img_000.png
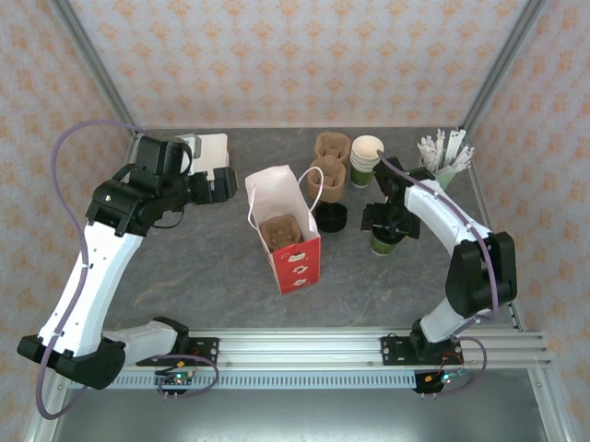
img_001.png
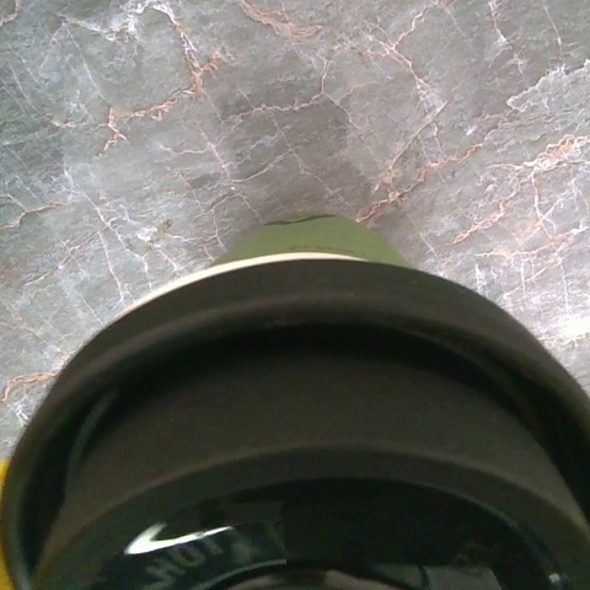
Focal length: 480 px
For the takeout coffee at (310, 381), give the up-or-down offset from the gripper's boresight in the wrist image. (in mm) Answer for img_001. Up by 42 millimetres.
